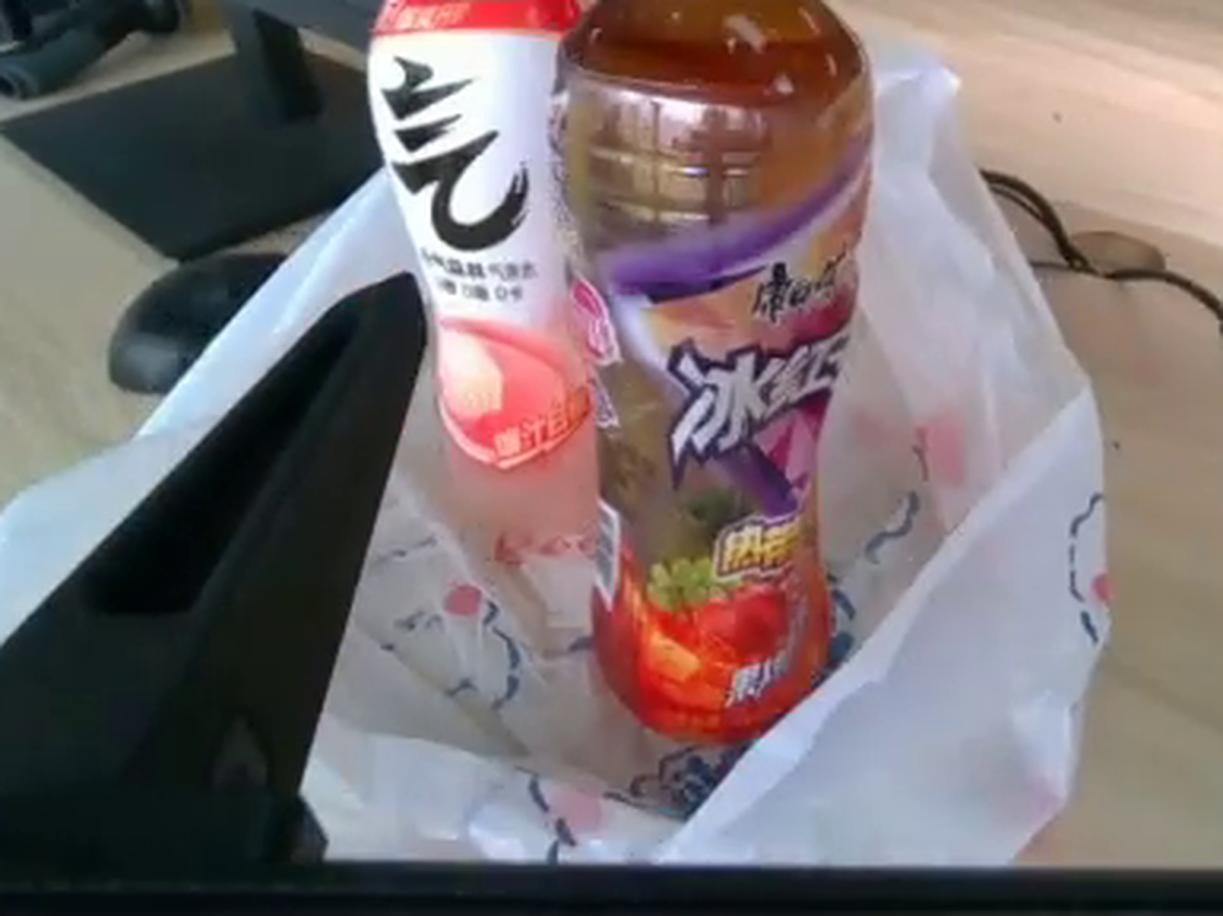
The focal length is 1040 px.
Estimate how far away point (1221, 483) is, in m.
0.369
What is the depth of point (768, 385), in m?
0.206
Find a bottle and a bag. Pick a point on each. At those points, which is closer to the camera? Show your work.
Bottle: at (714, 77), depth ~ 17.3 cm
Bag: at (483, 759), depth ~ 25.8 cm
Depths: 17.3 < 25.8
Closer to the camera: bottle
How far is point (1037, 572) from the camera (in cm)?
27.2
